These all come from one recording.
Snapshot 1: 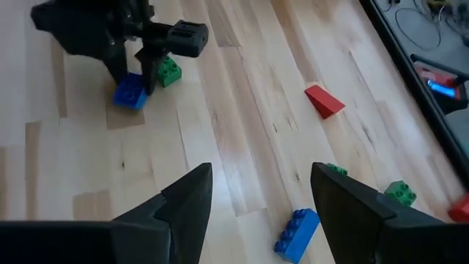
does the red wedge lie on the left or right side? right
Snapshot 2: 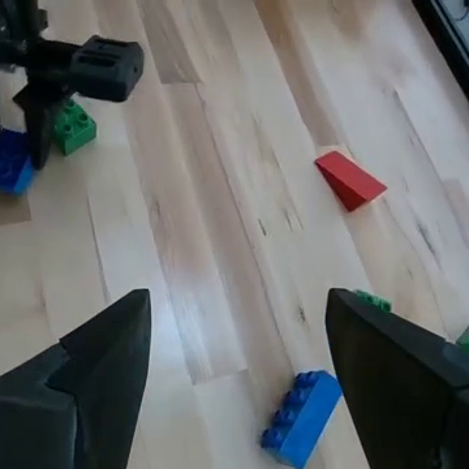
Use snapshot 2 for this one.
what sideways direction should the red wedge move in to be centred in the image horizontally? left
